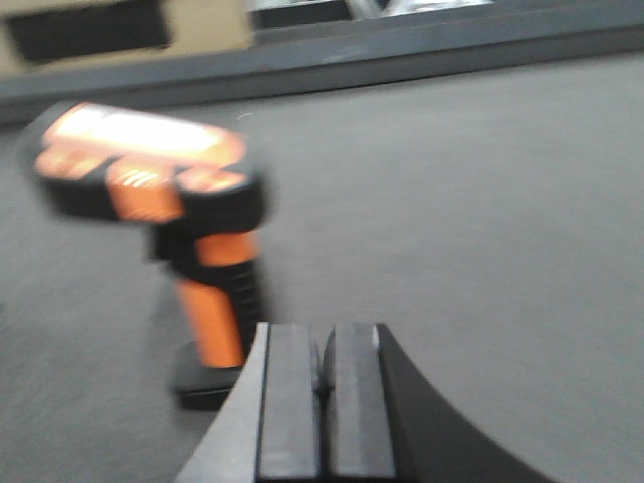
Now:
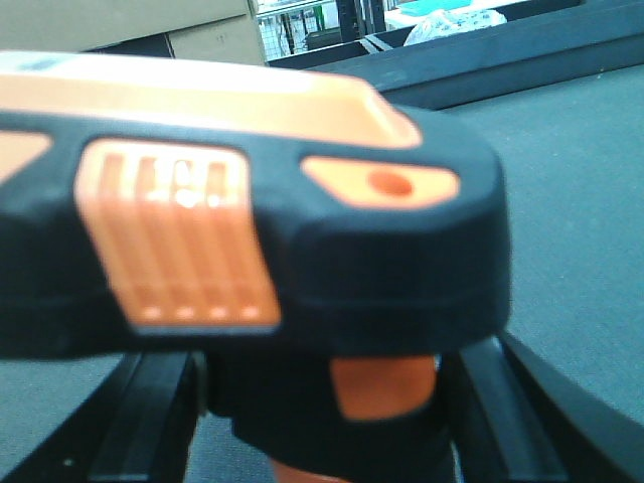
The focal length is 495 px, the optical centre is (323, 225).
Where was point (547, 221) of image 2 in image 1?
[422, 182]
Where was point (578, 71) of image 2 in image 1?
[510, 61]
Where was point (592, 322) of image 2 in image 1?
[414, 246]
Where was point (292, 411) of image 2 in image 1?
[170, 230]
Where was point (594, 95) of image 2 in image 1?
[512, 84]
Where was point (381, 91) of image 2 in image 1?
[343, 63]
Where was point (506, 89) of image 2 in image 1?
[448, 71]
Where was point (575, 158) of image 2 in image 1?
[466, 137]
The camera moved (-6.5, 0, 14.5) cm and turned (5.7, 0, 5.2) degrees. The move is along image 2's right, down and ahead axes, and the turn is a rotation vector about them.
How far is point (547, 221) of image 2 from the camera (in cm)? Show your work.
Match in image 1: (422, 182)
Lens distortion: small
Without the rotation = (422, 182) rotated by (-5.7, 0, -5.2) degrees = (419, 223)
Disparity in x = 419 - 547 = -128 px
Pixels from centre = 419 - 323 = 96 px
Depth = (focal length × move right - pixels from centre × move ahead) / disparity = (495 × (-6.5) - 96 × 14.5) / (-128) = (-3217.5 - 1392) / (-128) = -4609.5 / (-128) = 36.0 cm
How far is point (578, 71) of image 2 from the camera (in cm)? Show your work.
Match in image 1: (510, 61)
Lens distortion: small
Without the rotation = (510, 61) rotated by (-5.7, 0, -5.2) degrees = (492, 98)
Disparity in x = 492 - 578 = -86 px
Pixels from centre = 492 - 323 = 169 px
Depth = (focal length × move right - pixels from centre × move ahead) / disparity = (495 × (-6.5) - 169 × 14.5) / (-86) = (-3217.5 - 2450.5) / (-86) = -5668 / (-86) = 65.9 cm
